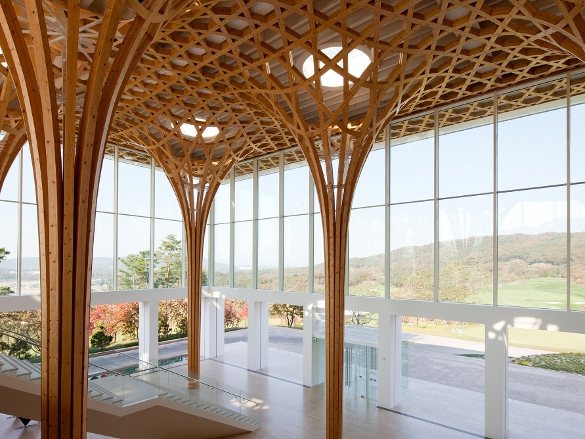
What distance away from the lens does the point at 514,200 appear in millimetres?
16706

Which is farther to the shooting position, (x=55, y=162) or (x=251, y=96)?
(x=251, y=96)

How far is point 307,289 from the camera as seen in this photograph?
76.5 feet

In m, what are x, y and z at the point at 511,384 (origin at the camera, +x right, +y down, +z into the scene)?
(11.88, 8.91, 23.14)

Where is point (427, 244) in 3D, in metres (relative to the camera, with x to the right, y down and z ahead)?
(5.94, 1.09, 18.82)

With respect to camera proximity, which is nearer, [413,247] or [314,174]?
[314,174]

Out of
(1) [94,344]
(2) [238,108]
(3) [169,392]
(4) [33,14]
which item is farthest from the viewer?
(1) [94,344]

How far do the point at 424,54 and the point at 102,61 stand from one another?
1068cm

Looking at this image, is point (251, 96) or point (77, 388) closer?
point (77, 388)

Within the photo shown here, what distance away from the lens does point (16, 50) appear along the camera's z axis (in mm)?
6228

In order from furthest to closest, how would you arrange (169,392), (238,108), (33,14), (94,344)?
(94,344) > (238,108) > (169,392) > (33,14)

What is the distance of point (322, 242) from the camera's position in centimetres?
2328

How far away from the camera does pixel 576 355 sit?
2468 centimetres

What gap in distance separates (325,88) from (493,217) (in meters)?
8.47

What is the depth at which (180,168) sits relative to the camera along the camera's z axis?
20856 mm

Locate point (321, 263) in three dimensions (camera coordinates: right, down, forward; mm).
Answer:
(1567, 2407, 23078)

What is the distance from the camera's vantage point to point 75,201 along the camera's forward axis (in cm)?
670

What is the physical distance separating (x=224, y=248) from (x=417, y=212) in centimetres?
1428

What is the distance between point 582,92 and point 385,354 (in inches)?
513

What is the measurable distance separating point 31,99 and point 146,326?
21.3m

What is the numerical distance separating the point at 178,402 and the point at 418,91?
14.0m

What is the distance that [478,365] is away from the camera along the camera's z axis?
26294mm

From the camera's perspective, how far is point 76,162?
6.80 meters
